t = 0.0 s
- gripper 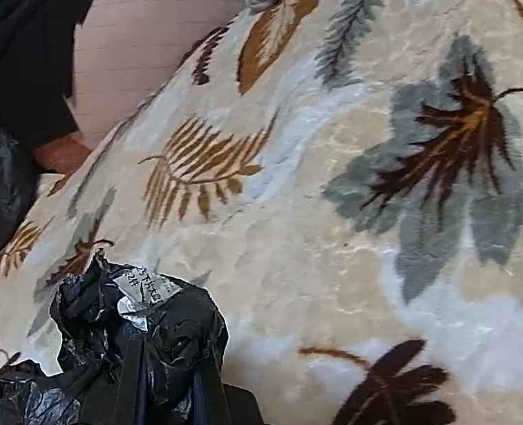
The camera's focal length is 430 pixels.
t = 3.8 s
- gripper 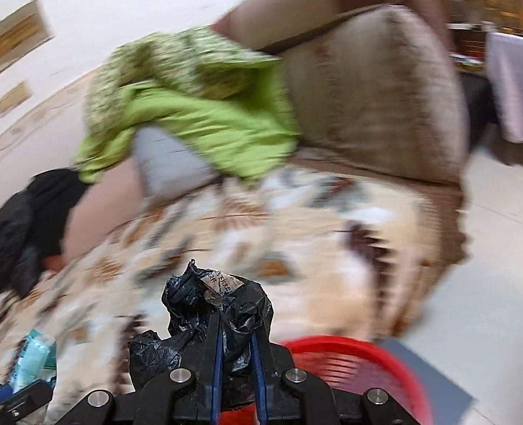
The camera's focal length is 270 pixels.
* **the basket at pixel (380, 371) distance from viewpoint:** 7.7 inches
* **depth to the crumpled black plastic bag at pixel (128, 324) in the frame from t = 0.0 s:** 5.0 inches
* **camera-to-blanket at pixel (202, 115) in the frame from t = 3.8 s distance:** 28.5 inches
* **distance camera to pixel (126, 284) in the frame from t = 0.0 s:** 5.3 inches
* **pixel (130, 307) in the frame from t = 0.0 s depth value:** 5.1 inches
